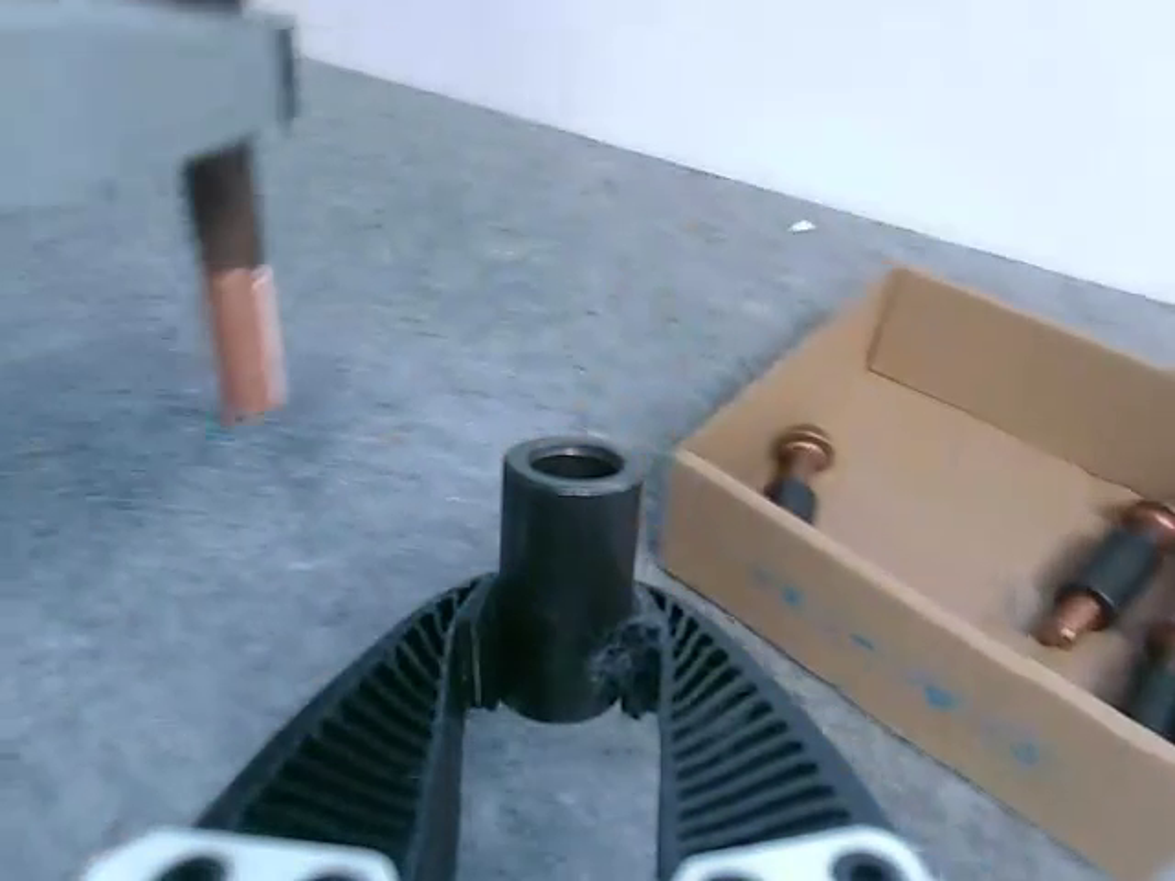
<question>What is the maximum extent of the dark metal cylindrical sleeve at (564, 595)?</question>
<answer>Around 1.5 inches</answer>
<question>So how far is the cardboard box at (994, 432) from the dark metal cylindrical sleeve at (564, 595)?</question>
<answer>Around 10.7 inches</answer>
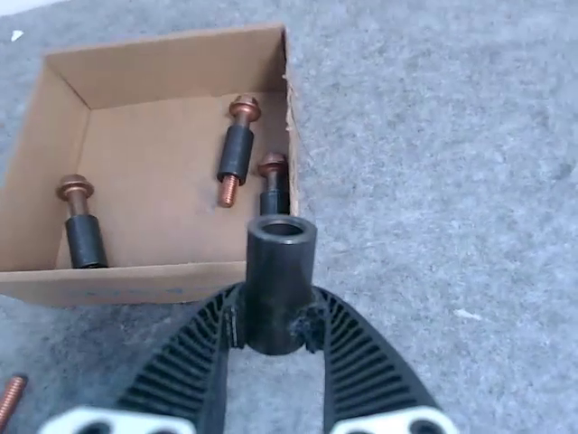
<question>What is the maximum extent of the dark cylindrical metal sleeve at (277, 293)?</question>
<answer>Around 1.6 inches</answer>
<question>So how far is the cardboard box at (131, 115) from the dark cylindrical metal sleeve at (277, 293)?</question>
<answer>Around 9.2 inches</answer>
